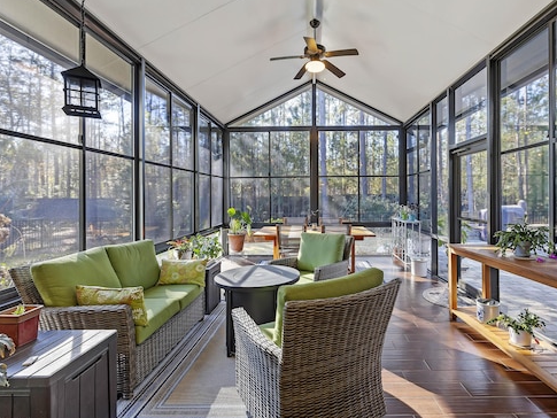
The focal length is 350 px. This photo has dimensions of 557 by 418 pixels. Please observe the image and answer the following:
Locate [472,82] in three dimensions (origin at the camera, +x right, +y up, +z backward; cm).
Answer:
(242, 158, -413)

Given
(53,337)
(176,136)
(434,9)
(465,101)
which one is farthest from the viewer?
(176,136)

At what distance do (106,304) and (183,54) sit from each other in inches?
130

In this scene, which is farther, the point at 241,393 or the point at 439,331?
the point at 439,331

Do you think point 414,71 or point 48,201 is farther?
point 414,71

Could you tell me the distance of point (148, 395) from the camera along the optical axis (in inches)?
96.7

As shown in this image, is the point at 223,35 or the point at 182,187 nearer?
the point at 223,35

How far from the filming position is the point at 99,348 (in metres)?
2.04

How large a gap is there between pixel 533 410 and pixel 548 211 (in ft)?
5.16

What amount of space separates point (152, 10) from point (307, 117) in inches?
181

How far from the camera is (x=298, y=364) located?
1666mm

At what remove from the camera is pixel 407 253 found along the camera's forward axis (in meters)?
6.14

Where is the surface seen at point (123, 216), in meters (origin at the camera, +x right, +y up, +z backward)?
(-1.68, -0.08, -4.02)

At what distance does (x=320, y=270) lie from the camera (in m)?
3.46

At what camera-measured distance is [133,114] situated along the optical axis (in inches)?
166

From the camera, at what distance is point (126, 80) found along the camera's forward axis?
4089 mm

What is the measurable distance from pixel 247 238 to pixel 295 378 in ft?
16.6

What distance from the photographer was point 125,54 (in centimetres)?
396

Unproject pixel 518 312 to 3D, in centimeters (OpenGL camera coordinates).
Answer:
(232, -101, -321)

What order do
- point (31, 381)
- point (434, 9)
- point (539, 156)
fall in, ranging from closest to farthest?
point (31, 381)
point (539, 156)
point (434, 9)

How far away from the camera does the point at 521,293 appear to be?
3267 mm

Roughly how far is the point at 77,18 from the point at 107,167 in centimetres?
133

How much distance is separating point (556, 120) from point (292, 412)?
9.60 ft
